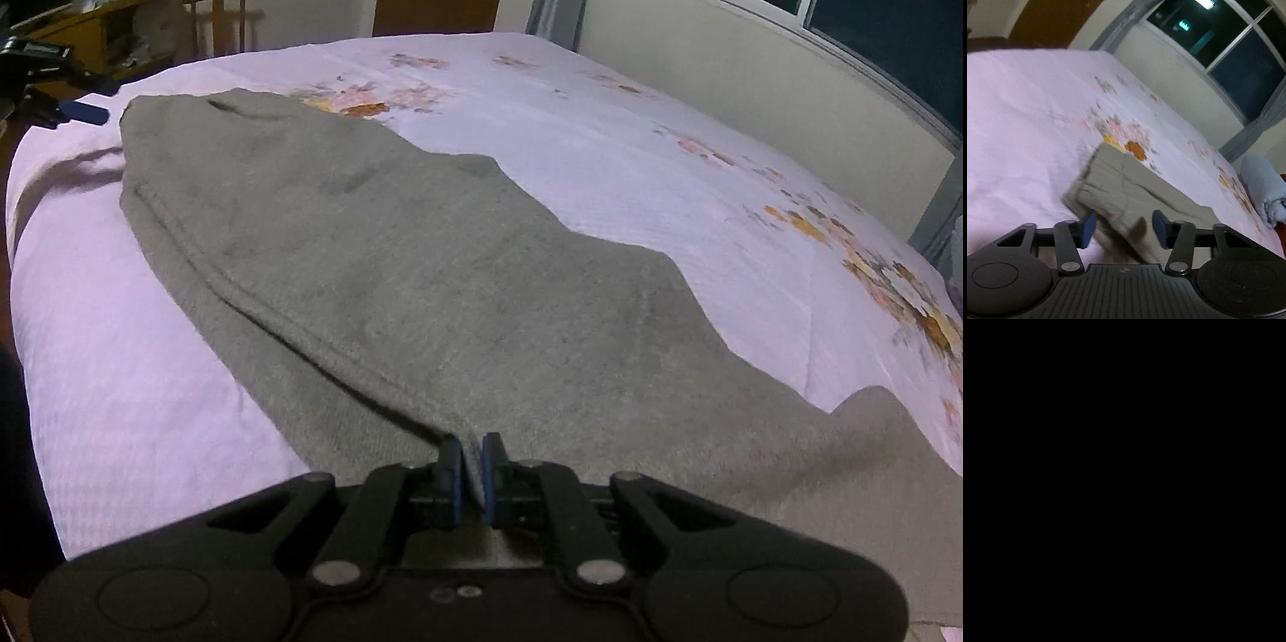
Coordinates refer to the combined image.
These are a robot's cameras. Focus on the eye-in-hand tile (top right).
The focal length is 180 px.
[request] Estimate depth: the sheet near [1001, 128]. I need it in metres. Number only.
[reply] 0.199
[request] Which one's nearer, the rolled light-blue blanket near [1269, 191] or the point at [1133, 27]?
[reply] rolled light-blue blanket near [1269, 191]
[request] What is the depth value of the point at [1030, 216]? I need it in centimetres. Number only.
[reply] 15.5
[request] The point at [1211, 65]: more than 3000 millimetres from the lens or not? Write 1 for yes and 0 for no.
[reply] 0
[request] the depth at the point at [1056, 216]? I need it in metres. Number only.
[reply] 0.177
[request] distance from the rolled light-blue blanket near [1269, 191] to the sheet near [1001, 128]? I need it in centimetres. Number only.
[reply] 137.4
